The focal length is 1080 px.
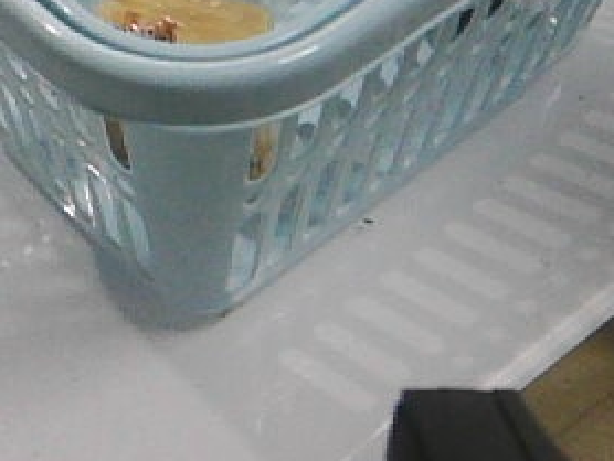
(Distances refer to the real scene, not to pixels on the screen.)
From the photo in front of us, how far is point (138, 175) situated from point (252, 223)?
3.14 inches

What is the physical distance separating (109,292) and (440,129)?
16.2cm

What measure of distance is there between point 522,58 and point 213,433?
0.210 metres

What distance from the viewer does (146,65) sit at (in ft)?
0.890

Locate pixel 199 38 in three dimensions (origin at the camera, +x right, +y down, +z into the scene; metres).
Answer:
(-0.041, -0.075, 0.417)

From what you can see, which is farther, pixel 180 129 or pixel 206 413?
pixel 206 413

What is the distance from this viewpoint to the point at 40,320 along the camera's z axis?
1.425 feet

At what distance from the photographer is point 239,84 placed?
275 mm

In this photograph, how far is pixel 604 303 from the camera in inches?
18.01

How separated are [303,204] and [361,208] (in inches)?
1.93

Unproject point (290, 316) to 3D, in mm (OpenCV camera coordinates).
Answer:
(-7, 35, 443)

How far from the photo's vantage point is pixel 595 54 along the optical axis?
1.757 ft

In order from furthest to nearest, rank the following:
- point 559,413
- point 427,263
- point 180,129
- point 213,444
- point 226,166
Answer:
point 559,413 > point 427,263 > point 213,444 > point 226,166 > point 180,129

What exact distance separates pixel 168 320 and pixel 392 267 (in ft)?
0.314

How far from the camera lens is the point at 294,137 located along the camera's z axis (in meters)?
0.370

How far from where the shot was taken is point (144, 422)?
413mm

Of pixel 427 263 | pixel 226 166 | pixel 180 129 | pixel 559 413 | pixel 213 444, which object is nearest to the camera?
pixel 180 129

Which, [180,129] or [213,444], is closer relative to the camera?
[180,129]

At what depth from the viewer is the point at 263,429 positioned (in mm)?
415

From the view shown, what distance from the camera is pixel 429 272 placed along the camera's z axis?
459 millimetres

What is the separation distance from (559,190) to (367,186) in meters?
0.088

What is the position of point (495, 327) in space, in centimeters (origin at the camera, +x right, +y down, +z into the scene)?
(7.4, 3.9, 44.7)
